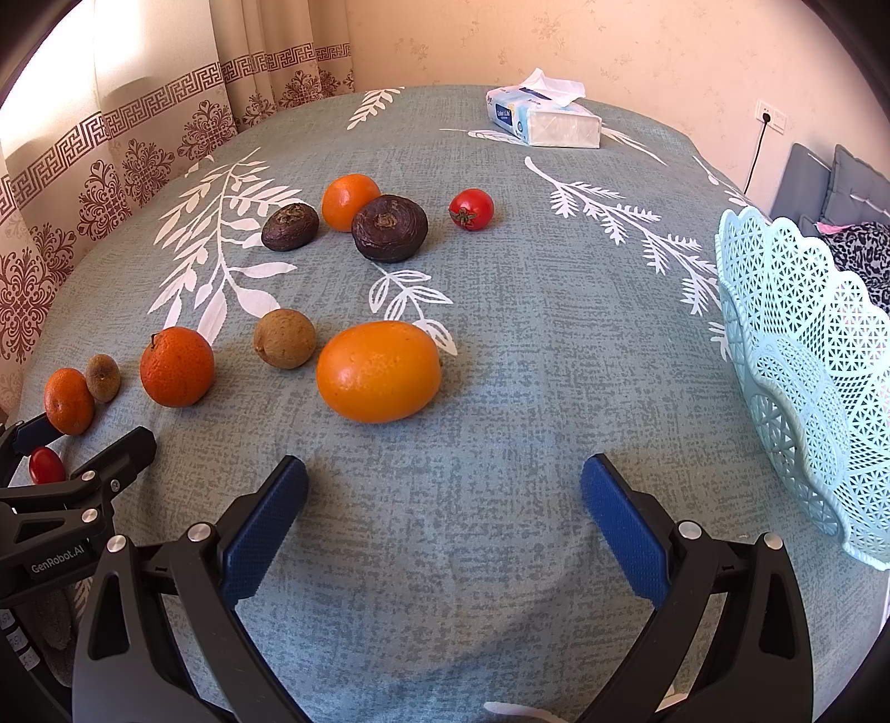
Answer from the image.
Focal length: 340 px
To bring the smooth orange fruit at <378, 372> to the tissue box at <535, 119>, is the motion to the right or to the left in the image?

right

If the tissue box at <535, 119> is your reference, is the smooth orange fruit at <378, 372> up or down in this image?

down

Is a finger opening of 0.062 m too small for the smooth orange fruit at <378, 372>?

no

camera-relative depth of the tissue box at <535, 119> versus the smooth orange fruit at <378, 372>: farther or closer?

farther

